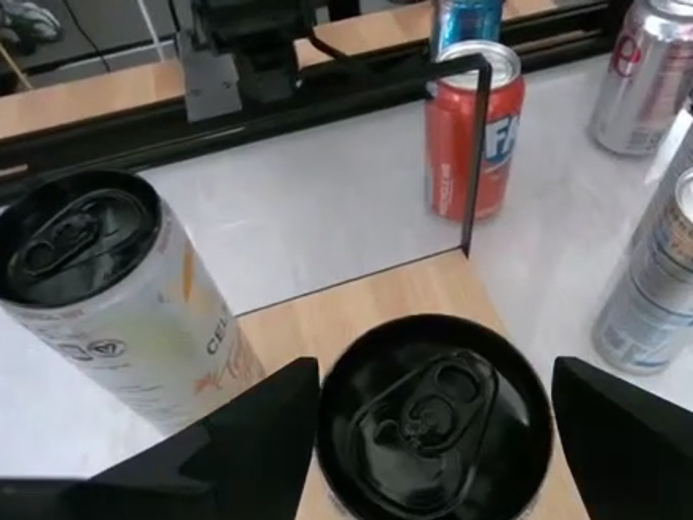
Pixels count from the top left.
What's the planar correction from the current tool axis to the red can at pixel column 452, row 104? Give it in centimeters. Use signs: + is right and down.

3.1, -5.5

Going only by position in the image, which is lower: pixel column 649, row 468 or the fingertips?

pixel column 649, row 468

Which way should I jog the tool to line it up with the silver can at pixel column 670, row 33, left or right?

right

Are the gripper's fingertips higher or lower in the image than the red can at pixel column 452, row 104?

lower

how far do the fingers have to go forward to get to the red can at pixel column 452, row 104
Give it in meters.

0.249

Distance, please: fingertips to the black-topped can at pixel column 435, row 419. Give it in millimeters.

12

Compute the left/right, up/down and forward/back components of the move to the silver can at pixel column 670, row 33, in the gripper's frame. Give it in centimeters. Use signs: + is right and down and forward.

19.0, -10.4, 30.2

